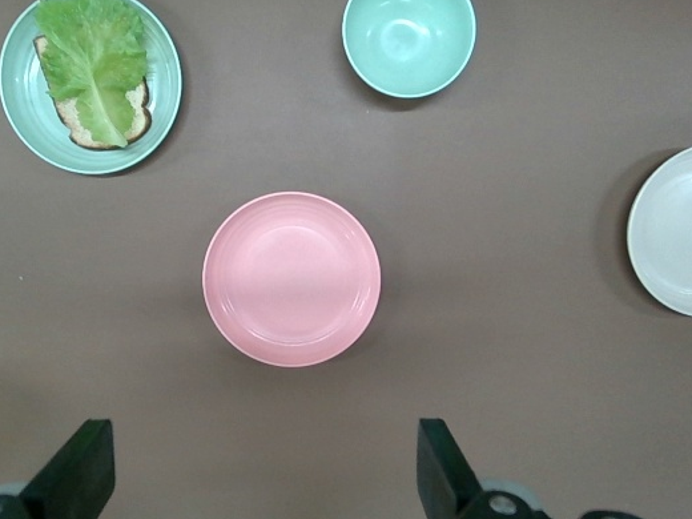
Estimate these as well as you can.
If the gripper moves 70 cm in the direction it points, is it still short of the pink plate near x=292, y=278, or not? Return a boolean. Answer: false
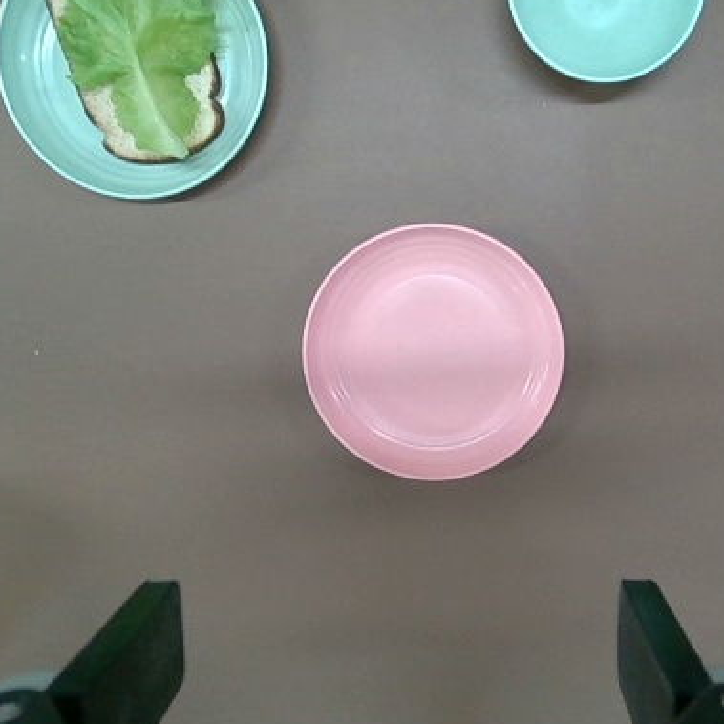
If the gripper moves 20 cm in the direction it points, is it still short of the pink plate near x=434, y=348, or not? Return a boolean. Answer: true
